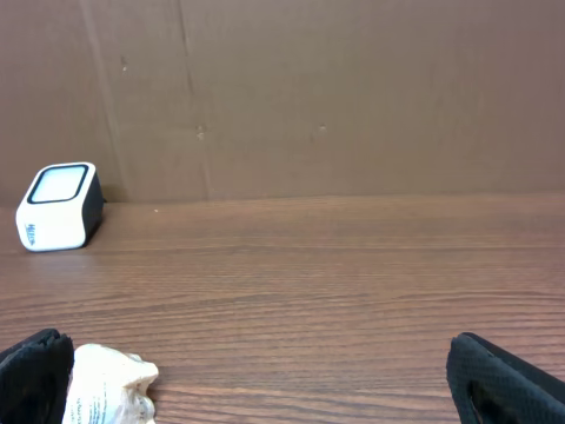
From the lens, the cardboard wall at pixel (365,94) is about 56.0 cm away.
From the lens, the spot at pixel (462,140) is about 58.0 cm away.
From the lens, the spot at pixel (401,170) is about 60.5 cm away.
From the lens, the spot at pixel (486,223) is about 51.6 cm away.
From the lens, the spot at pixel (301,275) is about 43.3 cm away.
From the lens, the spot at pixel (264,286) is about 41.9 cm away.
